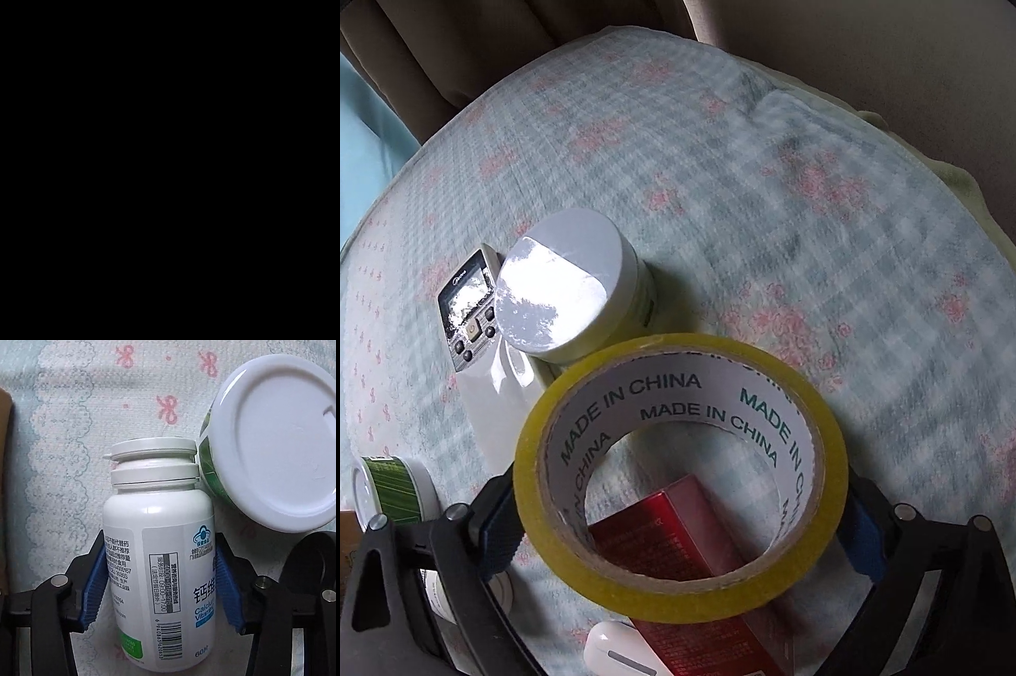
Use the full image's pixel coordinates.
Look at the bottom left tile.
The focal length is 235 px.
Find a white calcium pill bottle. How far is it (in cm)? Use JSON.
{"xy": [159, 550], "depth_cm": 8.2}
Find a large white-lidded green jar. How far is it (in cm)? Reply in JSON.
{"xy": [284, 443], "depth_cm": 7.4}
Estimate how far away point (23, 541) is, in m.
0.118
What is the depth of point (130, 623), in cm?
8.6
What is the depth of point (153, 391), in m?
0.120
